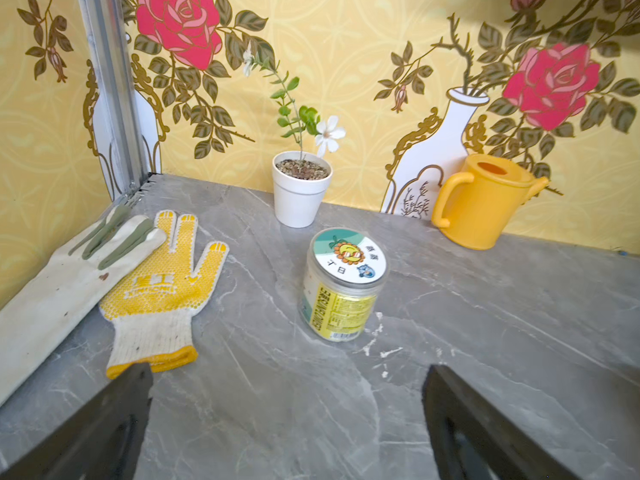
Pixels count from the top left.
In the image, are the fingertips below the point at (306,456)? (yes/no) No.
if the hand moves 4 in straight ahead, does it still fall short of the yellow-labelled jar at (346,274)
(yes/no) Yes.
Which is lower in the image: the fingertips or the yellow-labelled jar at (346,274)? The fingertips.
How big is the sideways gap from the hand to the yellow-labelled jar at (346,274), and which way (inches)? right: 2.3
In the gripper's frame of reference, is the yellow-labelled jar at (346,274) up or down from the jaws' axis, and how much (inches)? down: 2.9
